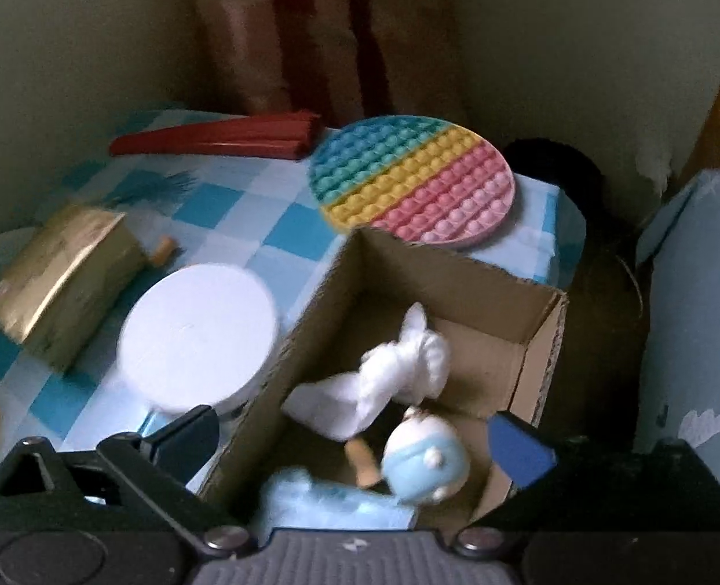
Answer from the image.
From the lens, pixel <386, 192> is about 379 millimetres away.
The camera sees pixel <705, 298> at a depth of 550 millimetres.
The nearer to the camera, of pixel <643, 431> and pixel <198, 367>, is pixel <198, 367>.
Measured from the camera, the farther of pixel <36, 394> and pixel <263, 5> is pixel <263, 5>.
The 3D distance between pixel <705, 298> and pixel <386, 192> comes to 587 millimetres.
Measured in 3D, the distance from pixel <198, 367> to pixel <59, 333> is 155 millimetres.
